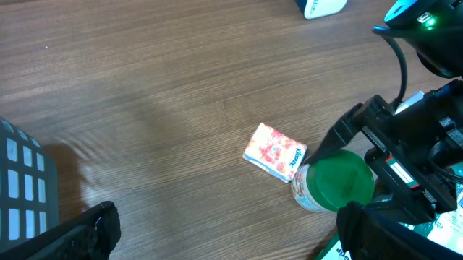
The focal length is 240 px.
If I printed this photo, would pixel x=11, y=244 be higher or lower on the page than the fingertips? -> Lower.
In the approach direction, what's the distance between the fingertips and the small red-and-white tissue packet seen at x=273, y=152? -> 201 millimeters.
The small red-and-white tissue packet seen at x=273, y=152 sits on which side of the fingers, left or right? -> Right.
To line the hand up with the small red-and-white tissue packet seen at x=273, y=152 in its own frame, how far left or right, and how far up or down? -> Right 56 millimeters, then down 93 millimeters.
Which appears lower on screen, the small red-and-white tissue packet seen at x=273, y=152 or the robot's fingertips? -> The robot's fingertips.
